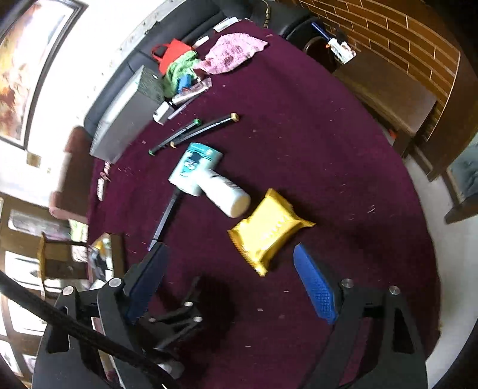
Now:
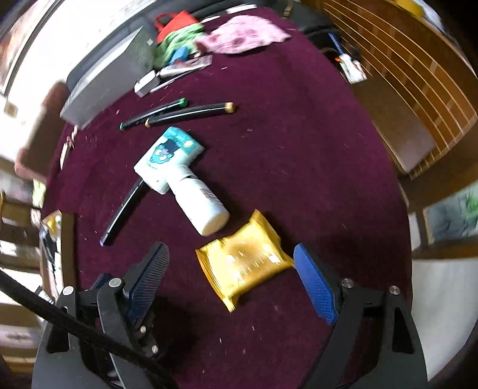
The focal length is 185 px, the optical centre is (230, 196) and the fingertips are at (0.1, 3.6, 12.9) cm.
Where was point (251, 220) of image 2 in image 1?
[266, 196]
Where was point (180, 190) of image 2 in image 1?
[209, 188]
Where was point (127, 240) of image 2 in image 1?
[173, 241]
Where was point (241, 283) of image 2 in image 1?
[265, 248]
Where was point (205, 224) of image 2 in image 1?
[231, 208]
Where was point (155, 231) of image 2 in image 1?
[196, 226]
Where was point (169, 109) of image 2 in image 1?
[188, 130]
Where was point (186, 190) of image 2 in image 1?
[214, 186]
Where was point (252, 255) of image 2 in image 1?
[270, 222]
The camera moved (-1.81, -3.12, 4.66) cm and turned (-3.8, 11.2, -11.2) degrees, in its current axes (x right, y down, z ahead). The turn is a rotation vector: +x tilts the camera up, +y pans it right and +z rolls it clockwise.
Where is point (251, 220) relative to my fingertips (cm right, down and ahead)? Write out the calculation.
Match in image 1: (266, 196)
Lens distortion: small
Without the rotation = (266, 196) rotated by (3.8, -11.2, 11.2) degrees = (230, 187)
Disparity in y = 187 − 220 = -33 px
Pixels from centre = 187 − 196 = -9 px
Depth = (focal length × move down − pixels from centre × move ahead) ÷ disparity = (185 × (-3.12) − (-9) × 4.66) ÷ (-33) = (-577.2 − (-41.94)) ÷ (-33) = -535.26 ÷ (-33) = 16.2 cm
Right of the camera = (x − centre x) × depth ÷ focal length = (251 − 230) × 16.2 ÷ 185 = 1.8 cm
Down from the camera = (y − centre y) × depth ÷ focal length = (220 − 196) × 16.2 ÷ 185 = 2.1 cm
Offset = (right, down, depth) − fingertips = (1.8, 2.1, 16.2) − (0.1, 3.6, 12.9) = (1.7, -1.5, 3.3) cm
If I closed now, would that point be between the fingertips? no
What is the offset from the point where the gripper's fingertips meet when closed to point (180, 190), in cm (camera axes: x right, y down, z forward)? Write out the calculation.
Match in image 1: (209, 188)
Lens distortion: small
Without the rotation = (209, 188) rotated by (3.8, -11.2, 11.2) degrees = (174, 167)
Disparity in y = 167 − 190 = -23 px
Pixels from centre = 167 − 196 = -29 px
Depth = (focal length × move down − pixels from centre × move ahead) ÷ disparity = (185 × (-3.12) − (-29) × 4.66) ÷ (-23) = (-577.2 − (-135.14)) ÷ (-23) = -442.06 ÷ (-23) = 19.2 cm
Right of the camera = (x − centre x) × depth ÷ focal length = (180 − 230) × 19.2 ÷ 185 = -5.2 cm
Down from the camera = (y − centre y) × depth ÷ focal length = (190 − 196) × 19.2 ÷ 185 = -0.6 cm
Offset = (right, down, depth) − fingertips = (-5.2, -0.6, 19.2) − (0.1, 3.6, 12.9) = (-5.3, -4.2, 6.3) cm
If I closed now, would that point be between the fingertips? no
